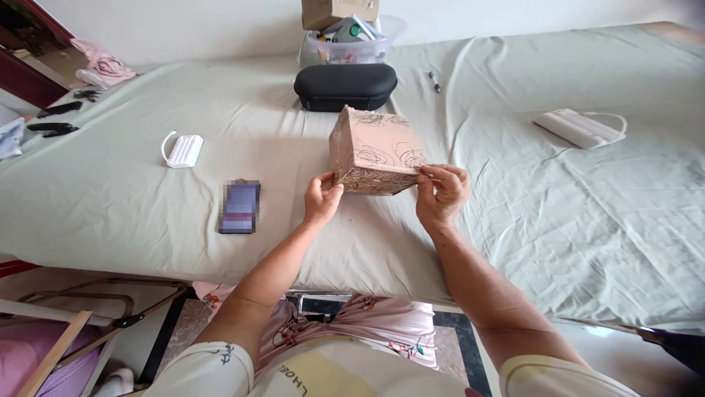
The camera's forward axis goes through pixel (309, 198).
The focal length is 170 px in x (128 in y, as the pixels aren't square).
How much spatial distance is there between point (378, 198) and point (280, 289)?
0.30 m

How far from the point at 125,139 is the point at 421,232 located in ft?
3.16

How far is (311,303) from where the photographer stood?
0.74 metres

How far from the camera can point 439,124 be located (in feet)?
1.57

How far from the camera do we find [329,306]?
716 mm

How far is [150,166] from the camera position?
1.719ft

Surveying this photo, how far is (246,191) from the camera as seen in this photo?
1.383 ft

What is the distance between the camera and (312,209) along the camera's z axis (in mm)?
315

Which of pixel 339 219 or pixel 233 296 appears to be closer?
pixel 233 296

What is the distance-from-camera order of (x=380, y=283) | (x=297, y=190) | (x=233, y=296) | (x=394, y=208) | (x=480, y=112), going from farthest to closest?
(x=480, y=112) > (x=297, y=190) > (x=394, y=208) > (x=380, y=283) > (x=233, y=296)

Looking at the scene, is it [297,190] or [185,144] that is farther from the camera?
[185,144]

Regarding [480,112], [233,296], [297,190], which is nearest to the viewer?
[233,296]

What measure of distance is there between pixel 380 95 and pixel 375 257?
552mm

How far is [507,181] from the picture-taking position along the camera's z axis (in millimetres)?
382

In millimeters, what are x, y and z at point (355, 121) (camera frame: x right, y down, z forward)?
(85, -188, 318)

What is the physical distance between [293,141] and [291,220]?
0.31 metres

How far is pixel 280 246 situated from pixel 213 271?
6.73 inches

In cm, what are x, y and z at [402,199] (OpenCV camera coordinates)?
(21.0, 0.0, 38.6)

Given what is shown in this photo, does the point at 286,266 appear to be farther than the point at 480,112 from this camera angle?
No

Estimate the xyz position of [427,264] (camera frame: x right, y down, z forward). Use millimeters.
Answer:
(216, 156, 315)

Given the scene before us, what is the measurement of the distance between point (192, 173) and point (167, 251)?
0.27 meters

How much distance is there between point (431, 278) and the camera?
304mm

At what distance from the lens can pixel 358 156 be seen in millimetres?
266
